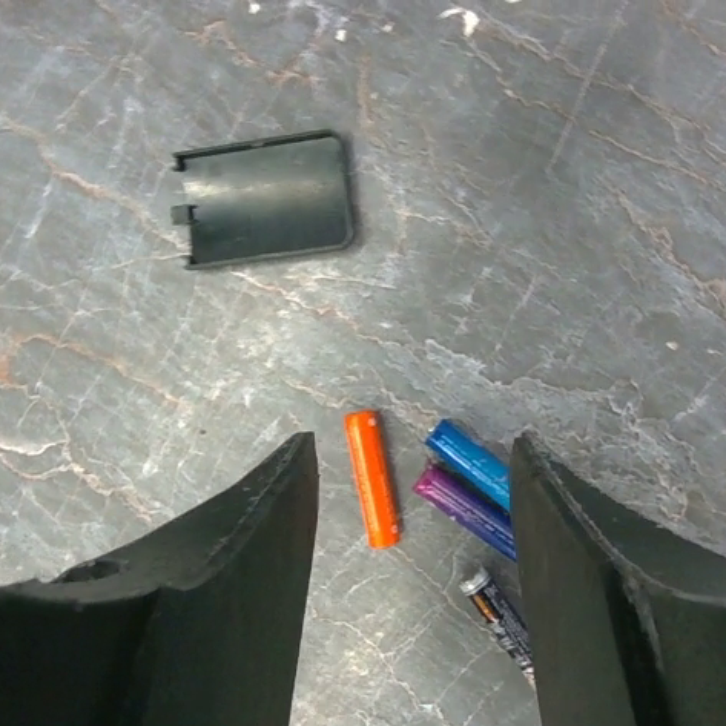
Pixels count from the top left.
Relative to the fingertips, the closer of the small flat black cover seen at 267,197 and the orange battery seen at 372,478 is the orange battery.
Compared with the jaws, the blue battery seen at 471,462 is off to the right.
